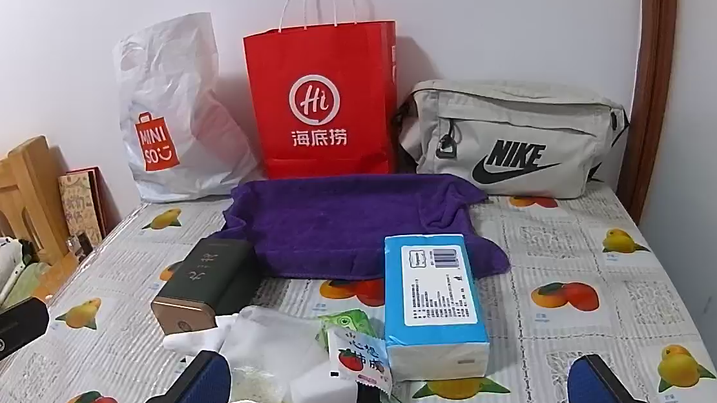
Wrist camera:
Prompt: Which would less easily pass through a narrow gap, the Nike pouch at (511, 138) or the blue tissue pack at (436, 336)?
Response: The Nike pouch.

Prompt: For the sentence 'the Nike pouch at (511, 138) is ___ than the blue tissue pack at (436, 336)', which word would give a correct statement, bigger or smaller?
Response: Bigger.

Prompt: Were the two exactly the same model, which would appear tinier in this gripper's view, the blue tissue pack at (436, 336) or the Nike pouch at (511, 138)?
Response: The Nike pouch.

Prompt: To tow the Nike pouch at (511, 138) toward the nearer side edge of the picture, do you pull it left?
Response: No.

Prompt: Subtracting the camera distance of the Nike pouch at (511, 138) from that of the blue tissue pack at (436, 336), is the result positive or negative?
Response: Negative.

